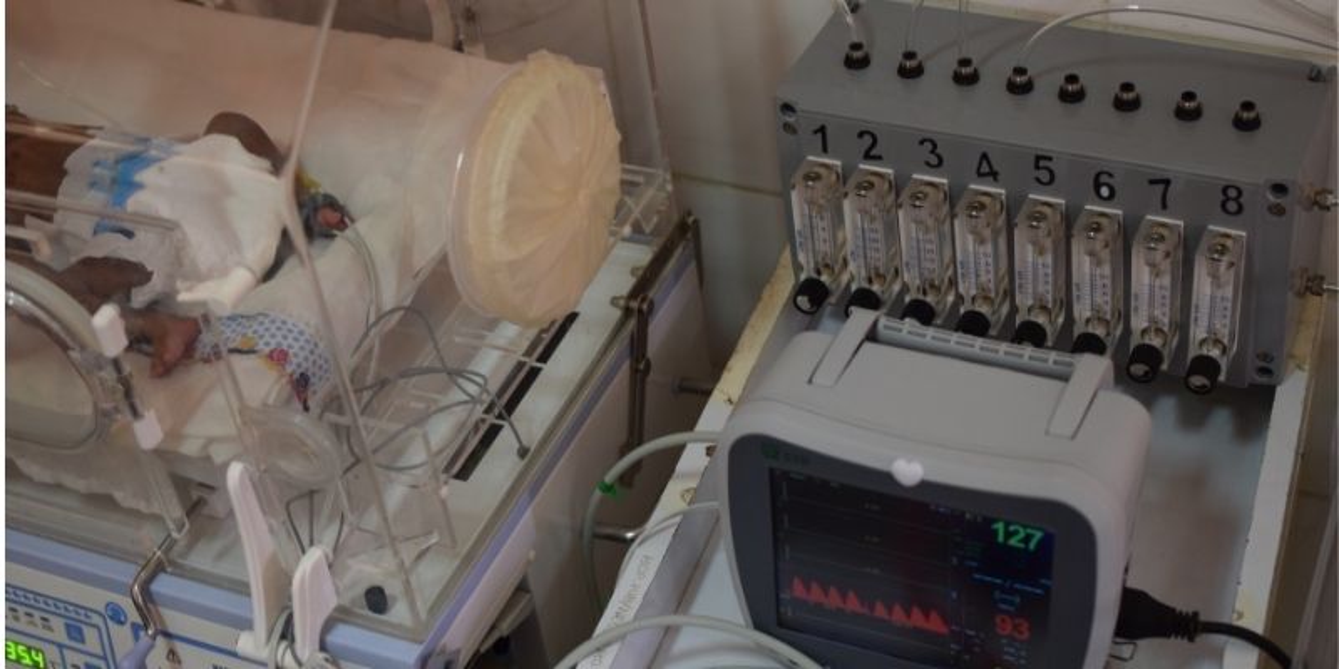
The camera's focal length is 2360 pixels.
Q: Looking at this photo, what's the depth of the colorful patterned cloth at x=271, y=350?
[A] 1.1m
[B] 1.7m
A: B
